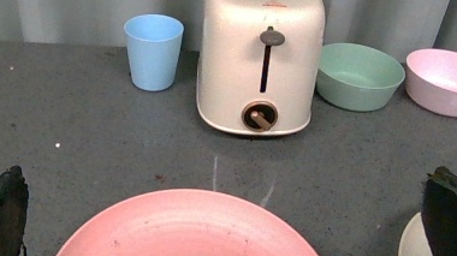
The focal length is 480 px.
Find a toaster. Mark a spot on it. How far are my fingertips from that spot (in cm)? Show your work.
Where the fingertips would meet: at (222, 185), depth: about 10.2 cm
Toaster: at (261, 37), depth: about 47.6 cm
Forward = object depth - fingertip depth = 47.6 - 10.2 = 37.4 cm
Right of the fingertips: about 7.2 cm
Down from the fingertips: about -6.7 cm
Total distance = sqrt(forward^2 + right^2 + down^2) = sqrt(37.4^2 + 7.2^2 + (-6.7)^2) = 38.7 cm
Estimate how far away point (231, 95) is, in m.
0.53
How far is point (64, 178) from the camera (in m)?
0.51
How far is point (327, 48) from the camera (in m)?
0.70
